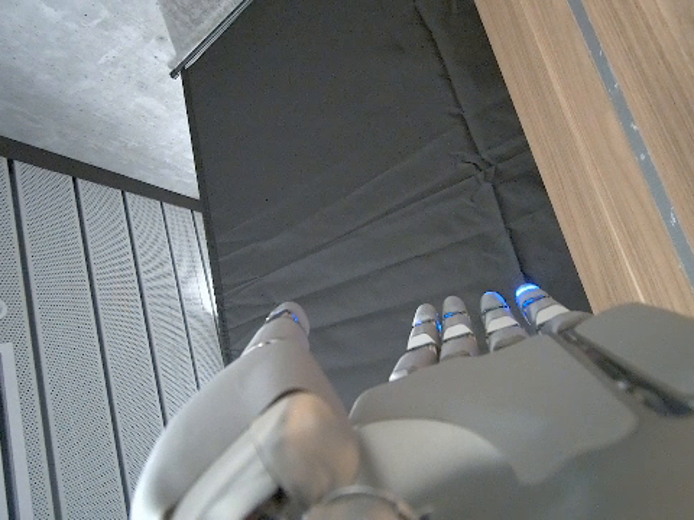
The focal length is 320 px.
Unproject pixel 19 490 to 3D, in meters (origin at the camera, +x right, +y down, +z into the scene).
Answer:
(-0.943, 0.617, 0.972)

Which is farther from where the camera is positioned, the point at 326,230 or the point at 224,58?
the point at 224,58

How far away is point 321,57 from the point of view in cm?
85.8

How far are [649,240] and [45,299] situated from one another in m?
1.609

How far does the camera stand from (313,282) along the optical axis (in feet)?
2.647

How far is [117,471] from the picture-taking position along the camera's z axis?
1190mm

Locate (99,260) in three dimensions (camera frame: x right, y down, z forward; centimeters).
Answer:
(-100.5, 0.7, 138.8)

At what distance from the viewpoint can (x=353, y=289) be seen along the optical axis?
2.476 feet

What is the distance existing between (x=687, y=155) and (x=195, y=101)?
3.962ft

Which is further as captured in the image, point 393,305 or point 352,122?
point 352,122

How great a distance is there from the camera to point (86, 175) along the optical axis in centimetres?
145.4

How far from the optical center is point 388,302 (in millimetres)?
709

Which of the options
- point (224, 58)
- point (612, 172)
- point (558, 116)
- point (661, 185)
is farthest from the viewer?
point (224, 58)

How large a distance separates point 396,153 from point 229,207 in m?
0.521

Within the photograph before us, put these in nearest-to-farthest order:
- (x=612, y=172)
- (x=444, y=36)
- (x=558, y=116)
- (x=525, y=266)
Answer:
(x=612, y=172) < (x=558, y=116) < (x=525, y=266) < (x=444, y=36)

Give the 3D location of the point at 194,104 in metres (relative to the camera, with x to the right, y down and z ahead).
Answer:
(-0.485, -0.457, 1.095)

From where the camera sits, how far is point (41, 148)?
1328 mm

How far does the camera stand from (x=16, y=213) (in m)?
1.198

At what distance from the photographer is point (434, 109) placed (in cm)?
68.5

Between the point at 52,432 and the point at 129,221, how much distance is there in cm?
82.8

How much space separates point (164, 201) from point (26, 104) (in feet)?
2.155

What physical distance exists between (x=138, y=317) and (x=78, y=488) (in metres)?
0.589
